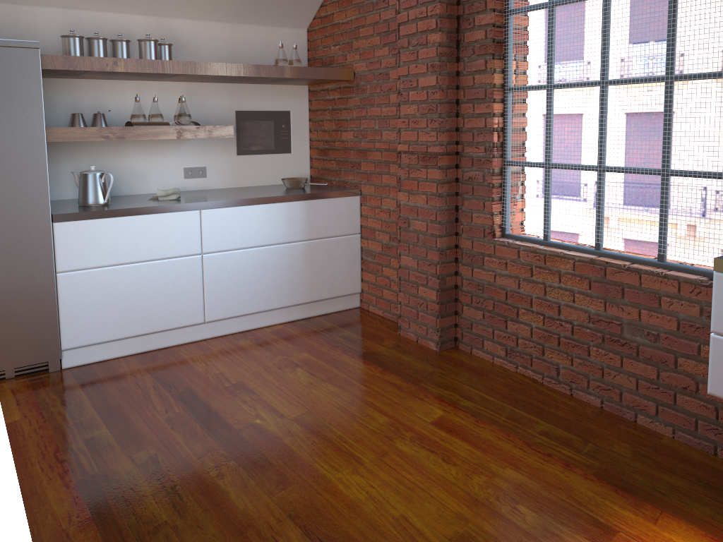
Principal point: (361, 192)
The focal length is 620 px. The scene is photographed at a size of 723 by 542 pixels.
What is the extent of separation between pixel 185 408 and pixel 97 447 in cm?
44

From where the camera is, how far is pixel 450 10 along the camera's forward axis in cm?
344

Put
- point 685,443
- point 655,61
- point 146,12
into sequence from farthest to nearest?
1. point 655,61
2. point 146,12
3. point 685,443

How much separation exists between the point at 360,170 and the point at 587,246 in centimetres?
177

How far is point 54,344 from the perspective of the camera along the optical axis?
3.36m

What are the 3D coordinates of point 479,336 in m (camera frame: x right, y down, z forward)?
(0.67, 0.82, 3.54)

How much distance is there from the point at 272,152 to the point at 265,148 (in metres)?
0.06

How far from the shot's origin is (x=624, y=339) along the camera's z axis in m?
2.78

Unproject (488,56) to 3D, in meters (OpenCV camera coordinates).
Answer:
(0.68, -0.73, 3.33)

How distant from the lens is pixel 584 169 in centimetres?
294

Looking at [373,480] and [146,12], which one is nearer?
[373,480]

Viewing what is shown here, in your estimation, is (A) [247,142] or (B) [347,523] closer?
(B) [347,523]

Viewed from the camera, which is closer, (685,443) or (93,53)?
(685,443)

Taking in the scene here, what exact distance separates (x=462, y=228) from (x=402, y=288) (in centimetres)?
58

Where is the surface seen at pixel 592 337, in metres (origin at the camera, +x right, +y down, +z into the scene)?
(1.08, 0.68, 2.90)

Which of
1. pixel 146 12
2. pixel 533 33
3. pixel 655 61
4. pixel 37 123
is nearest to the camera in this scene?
pixel 37 123

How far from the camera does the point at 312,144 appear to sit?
4950mm

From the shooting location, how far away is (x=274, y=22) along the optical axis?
4.67 metres

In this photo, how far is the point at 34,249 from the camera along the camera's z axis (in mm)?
3269

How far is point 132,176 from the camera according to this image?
4217 millimetres

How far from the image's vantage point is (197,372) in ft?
11.0

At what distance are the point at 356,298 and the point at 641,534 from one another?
2690 millimetres

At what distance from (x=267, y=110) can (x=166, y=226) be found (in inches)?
56.2
